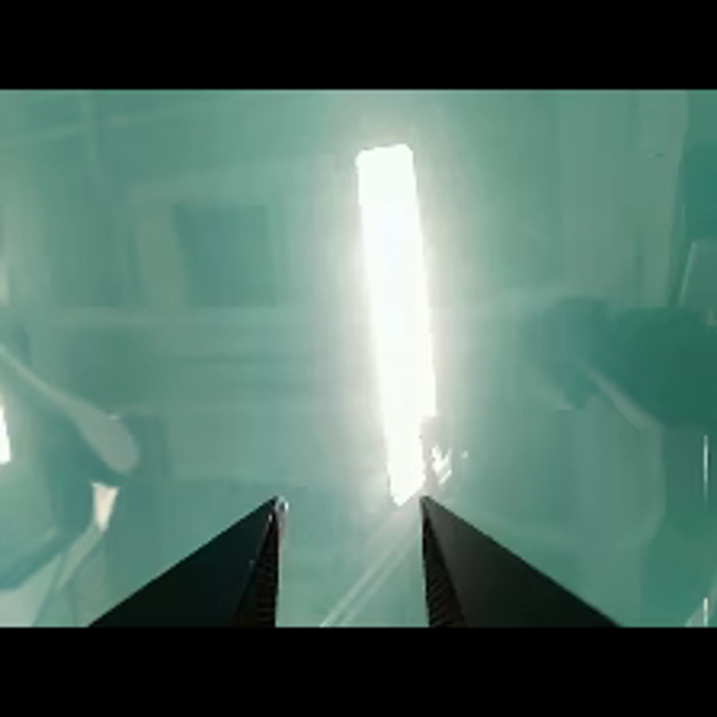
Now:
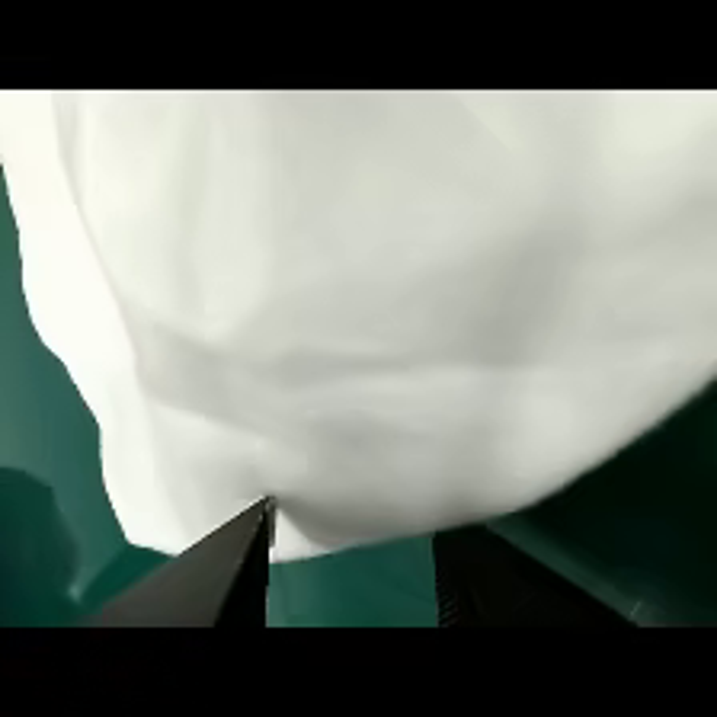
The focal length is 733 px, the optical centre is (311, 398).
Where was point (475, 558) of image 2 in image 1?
on the gripper
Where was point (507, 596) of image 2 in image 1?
on the gripper
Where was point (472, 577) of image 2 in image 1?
on the gripper
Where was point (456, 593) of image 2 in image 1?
on the gripper
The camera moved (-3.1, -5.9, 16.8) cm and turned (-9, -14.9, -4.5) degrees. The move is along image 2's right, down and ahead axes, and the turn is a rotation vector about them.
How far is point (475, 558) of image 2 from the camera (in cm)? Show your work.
Same point in image 1: it moves with the camera, so can't triangulate
Depth by eye ≈ 15.7 cm
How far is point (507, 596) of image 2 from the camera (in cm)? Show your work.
Same point in image 1: it moves with the camera, so can't triangulate
Depth by eye ≈ 13.8 cm
